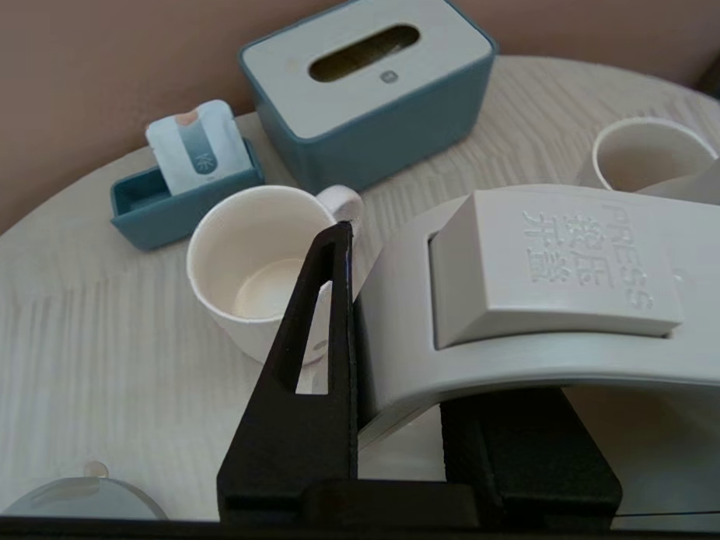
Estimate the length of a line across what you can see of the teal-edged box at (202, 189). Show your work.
Real size ≈ 12.0 cm
Edges: (111, 223), (260, 169)
Size in the image = sqrt((260 - 111)^2 + (223 - 169)^2) = 158 px
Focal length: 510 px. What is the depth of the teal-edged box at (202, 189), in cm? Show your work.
Depth = focal length * real size / size in the image = 510 * 12.0 / 158 = 38.7 cm
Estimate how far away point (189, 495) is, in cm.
34.0
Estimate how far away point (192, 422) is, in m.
0.366
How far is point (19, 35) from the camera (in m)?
0.375
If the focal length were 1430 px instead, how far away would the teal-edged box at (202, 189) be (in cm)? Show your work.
Depth = focal length * real size / size in the image = 1430 * 12.0 / 158 = 108.6 cm
